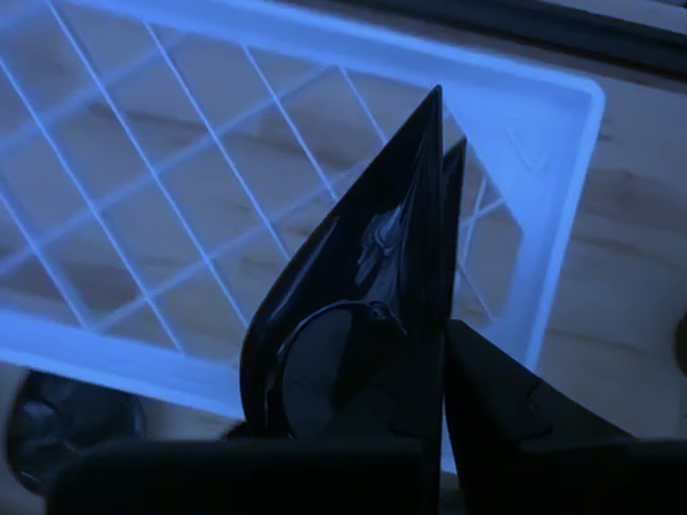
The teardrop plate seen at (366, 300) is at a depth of 0.118 m.
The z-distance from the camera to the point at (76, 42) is 0.186 m.
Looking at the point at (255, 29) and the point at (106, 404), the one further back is the point at (106, 404).
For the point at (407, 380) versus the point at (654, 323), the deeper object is the point at (654, 323).
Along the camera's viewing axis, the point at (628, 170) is 0.302 m out.
